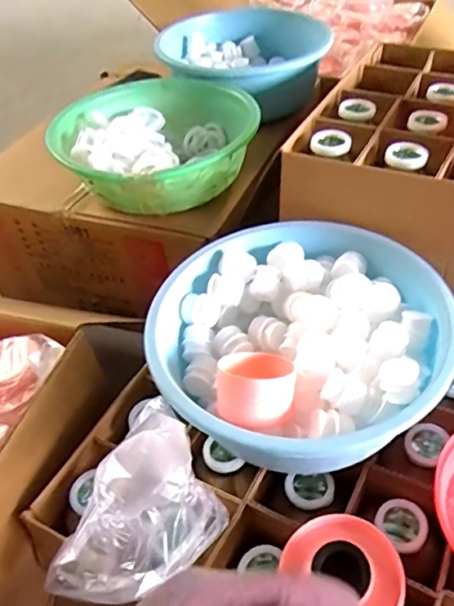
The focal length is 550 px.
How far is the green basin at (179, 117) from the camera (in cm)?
99.7
